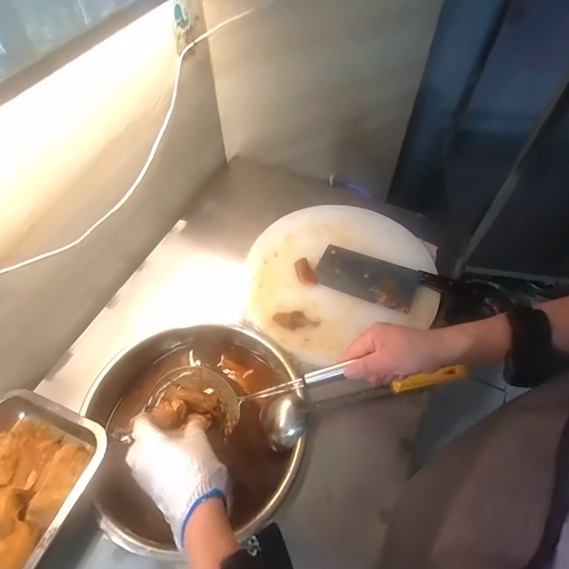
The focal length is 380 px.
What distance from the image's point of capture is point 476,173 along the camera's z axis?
1.408 m

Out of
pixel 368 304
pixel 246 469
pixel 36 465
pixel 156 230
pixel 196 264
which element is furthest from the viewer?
pixel 196 264

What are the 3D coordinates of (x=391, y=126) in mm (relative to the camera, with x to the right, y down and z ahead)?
(332, -493, 1170)

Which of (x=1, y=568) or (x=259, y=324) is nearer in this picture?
(x=1, y=568)

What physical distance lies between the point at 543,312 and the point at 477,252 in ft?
2.020

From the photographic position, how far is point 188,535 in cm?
36.4

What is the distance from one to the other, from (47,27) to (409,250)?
1.113 m

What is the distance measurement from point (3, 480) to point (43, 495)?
3.50 inches

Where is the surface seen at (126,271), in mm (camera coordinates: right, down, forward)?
(-310, -26, 736)

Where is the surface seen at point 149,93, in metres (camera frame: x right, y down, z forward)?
(-0.251, -0.357, 0.699)

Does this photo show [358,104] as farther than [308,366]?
Yes

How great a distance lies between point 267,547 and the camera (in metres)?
0.380

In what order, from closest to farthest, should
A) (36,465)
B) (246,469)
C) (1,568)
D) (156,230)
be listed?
(1,568) → (36,465) → (246,469) → (156,230)

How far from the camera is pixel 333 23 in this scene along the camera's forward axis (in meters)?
1.018

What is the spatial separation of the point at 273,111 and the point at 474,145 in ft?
2.545

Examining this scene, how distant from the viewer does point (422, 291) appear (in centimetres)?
69.3

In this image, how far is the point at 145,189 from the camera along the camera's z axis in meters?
0.761

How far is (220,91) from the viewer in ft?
3.123

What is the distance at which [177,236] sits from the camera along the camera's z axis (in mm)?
870

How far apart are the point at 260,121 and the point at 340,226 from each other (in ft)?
1.512

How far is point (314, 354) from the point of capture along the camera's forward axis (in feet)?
2.107

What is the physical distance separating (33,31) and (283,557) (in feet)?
4.293

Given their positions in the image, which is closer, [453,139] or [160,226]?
[160,226]
